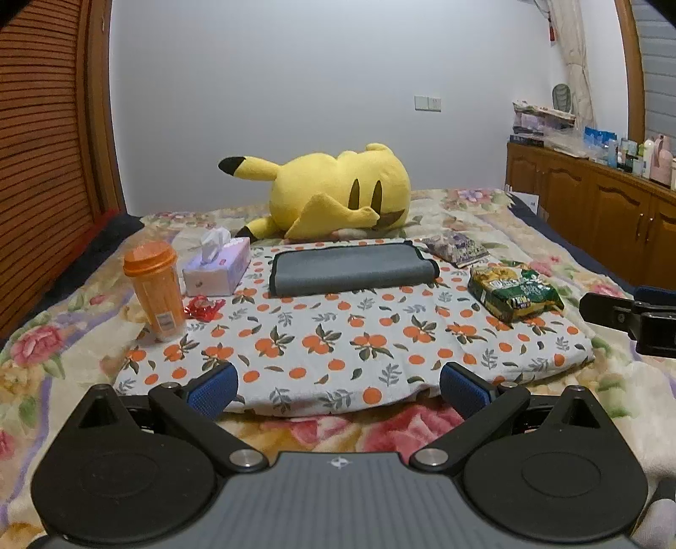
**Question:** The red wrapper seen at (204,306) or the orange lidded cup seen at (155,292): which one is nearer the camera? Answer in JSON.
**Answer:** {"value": "orange lidded cup"}

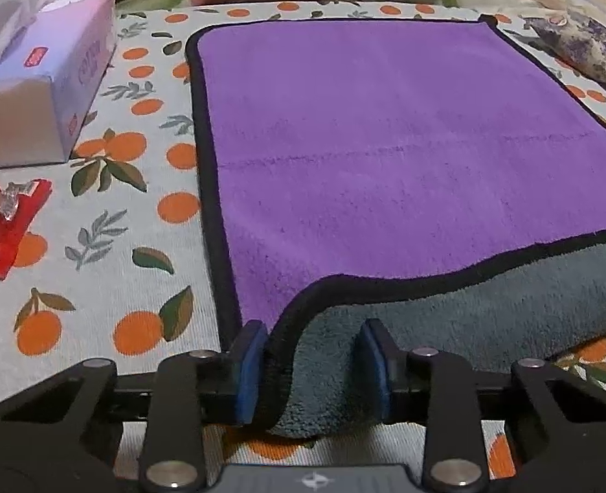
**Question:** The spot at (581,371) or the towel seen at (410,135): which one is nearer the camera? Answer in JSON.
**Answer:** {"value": "spot at (581,371)"}

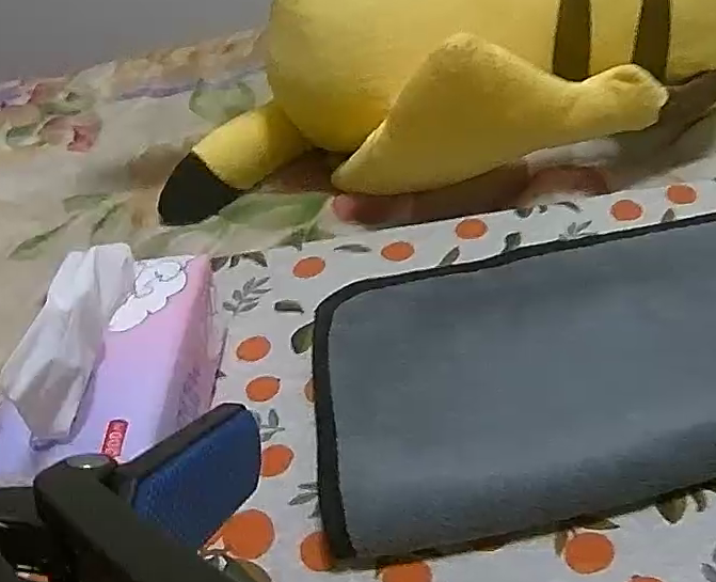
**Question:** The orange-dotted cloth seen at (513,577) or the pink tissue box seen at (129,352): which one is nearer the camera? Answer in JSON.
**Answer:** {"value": "orange-dotted cloth"}

